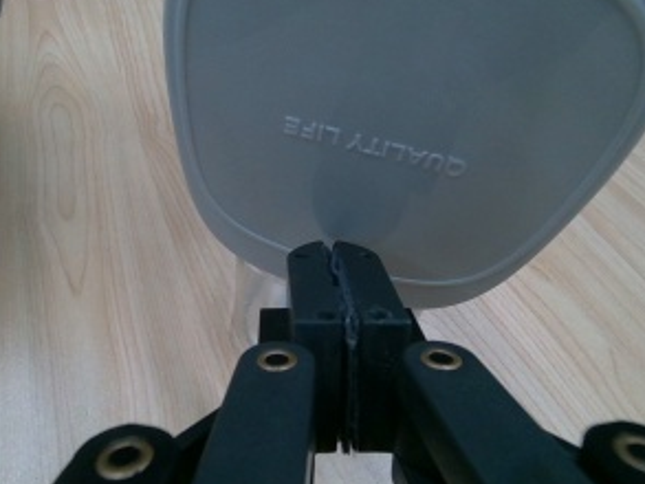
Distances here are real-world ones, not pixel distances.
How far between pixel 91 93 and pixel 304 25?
0.281m

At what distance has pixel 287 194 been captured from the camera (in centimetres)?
11.2

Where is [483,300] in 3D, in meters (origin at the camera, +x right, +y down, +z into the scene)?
(0.081, 0.030, 0.250)

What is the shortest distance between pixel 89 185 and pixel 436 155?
22.5 cm

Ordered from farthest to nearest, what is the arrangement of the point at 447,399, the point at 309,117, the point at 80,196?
the point at 80,196 → the point at 309,117 → the point at 447,399

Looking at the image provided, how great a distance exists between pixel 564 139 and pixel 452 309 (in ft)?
0.541

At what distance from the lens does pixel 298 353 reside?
0.236ft

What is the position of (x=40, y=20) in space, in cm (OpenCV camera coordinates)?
(-22.0, -17.3, 35.7)

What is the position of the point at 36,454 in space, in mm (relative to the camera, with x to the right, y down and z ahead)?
(-107, 80, 169)

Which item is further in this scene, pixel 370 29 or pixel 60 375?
pixel 60 375

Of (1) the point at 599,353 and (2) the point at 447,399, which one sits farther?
(1) the point at 599,353

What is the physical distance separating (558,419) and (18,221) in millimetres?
275

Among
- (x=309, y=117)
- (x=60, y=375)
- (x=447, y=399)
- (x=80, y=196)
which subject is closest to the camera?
(x=447, y=399)

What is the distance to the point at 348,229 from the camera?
118mm

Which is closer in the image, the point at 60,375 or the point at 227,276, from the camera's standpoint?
the point at 60,375

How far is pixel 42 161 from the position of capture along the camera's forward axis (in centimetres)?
26.5

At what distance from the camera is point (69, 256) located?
0.747ft

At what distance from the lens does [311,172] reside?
104mm

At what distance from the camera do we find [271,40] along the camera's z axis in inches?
3.33

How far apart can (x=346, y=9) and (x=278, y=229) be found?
0.192 feet

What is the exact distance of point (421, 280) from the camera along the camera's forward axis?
0.129 meters

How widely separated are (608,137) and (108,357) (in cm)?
19.2

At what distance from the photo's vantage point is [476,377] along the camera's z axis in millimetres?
68
